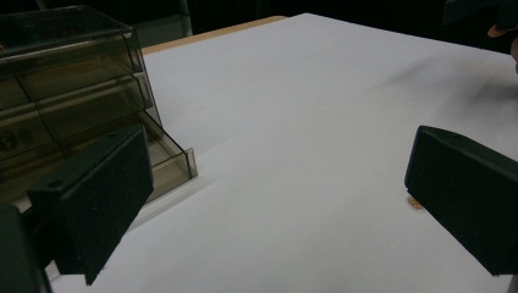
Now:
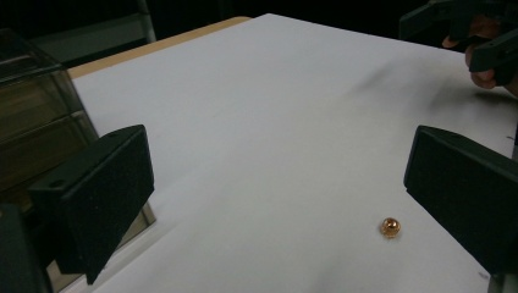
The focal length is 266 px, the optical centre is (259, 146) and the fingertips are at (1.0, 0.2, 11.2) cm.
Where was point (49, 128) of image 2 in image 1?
[113, 84]
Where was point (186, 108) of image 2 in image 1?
[225, 88]
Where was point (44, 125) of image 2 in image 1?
[109, 80]
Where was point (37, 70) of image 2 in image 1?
[111, 30]
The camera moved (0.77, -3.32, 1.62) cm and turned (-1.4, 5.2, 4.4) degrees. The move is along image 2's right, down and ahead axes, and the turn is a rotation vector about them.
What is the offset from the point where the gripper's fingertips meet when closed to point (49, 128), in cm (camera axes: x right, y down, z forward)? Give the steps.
Match in image 1: (113, 84)
Lens distortion: small
With the camera's turn undone = (113, 84) rotated by (1.4, -5.2, -4.4) degrees = (74, 86)
Shift in y = 86 − 128 = -42 px
Pixels from centre = 86 − 146 = -60 px
Depth = (focal length × move down − pixels from centre × move ahead) ÷ shift = (266 × (-3.32) − (-60) × 1.62) ÷ (-42) = (-883.12 − (-97.2)) ÷ (-42) = -785.92 ÷ (-42) = 18.7 cm
Right of the camera = (x − centre x) × depth ÷ focal length = (49 − 259) × 18.7 ÷ 266 = -14.8 cm
Down from the camera = (y − centre y) × depth ÷ focal length = (128 − 146) × 18.7 ÷ 266 = -1.3 cm
From the fingertips = (right, down, depth) − fingertips = (-14.8, -1.3, 18.7) − (1.0, 0.2, 11.2) = (-15.8, -1.5, 7.5) cm
Between the fingers? no
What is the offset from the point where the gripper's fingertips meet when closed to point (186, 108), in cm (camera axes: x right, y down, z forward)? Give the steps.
Match in image 1: (225, 88)
Lens distortion: small
With the camera's turn undone = (225, 88) rotated by (1.4, -5.2, -4.4) degrees = (195, 84)
Shift in y = 84 − 108 = -24 px
Pixels from centre = 84 − 146 = -62 px
Depth = (focal length × move down − pixels from centre × move ahead) ÷ shift = (266 × (-3.32) − (-62) × 1.62) ÷ (-24) = (-883.12 − (-100.44)) ÷ (-24) = -782.68 ÷ (-24) = 32.6 cm
Right of the camera ≈ -9.0 cm
Down from the camera ≈ -4.8 cm
From the fingertips = (right, down, depth) − fingertips = (-9.0, -4.8, 32.6) − (1.0, 0.2, 11.2) = (-10.0, -5.0, 21.4) cm
Between the fingers? no
